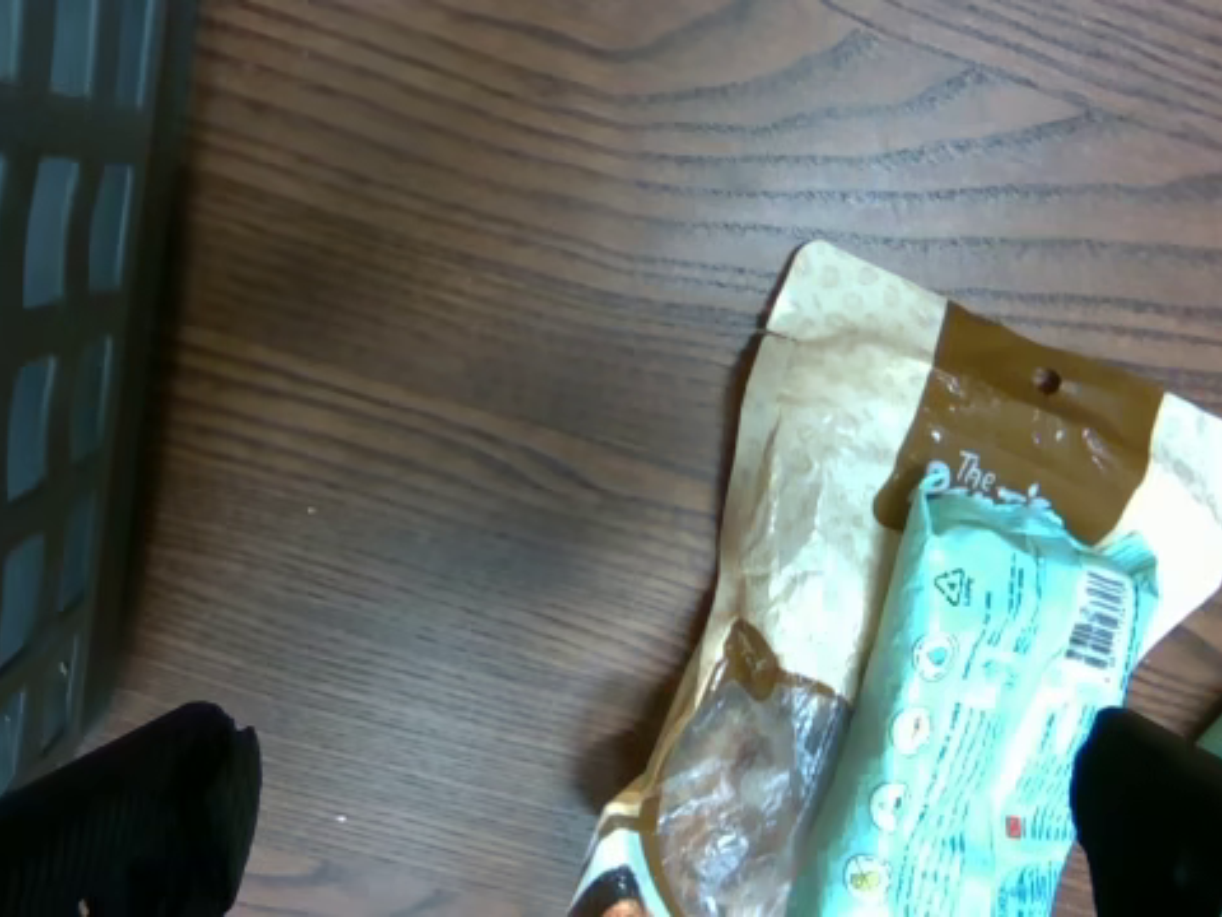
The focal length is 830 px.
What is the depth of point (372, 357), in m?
0.226
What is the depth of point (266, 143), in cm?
21.1
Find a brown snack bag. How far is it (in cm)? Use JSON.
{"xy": [907, 396], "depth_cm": 21.5}
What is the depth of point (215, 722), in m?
0.088
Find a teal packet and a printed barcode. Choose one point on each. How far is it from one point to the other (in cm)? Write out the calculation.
Teal packet: pixel (1017, 610), depth ≈ 20.5 cm
Printed barcode: pixel (1101, 610), depth ≈ 21.4 cm
Gap in the image plane ≈ 2.6 cm
Depth gap = 21.4 − 20.5 = 0.9 cm
Total distance = √(gap in the image plane² + depth gap²) = √(2.6² + 0.9²) = 2.8 cm
